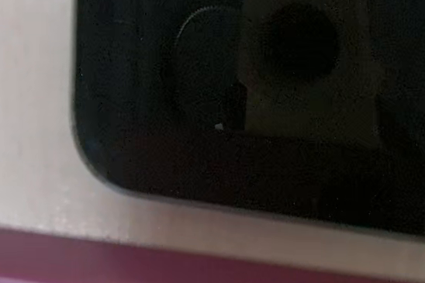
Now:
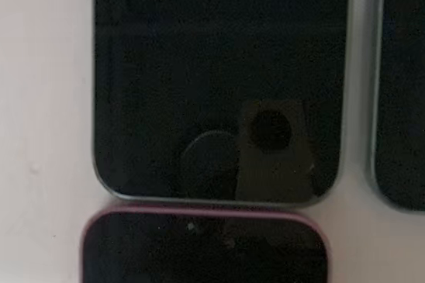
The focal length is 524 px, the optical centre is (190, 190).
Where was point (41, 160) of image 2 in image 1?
out of view
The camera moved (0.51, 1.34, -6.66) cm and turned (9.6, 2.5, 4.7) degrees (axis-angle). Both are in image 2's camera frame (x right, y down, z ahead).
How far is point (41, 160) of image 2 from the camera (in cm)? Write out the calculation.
In image 1: out of view, so can't triangulate
Estimated depth ≈ 16.1 cm
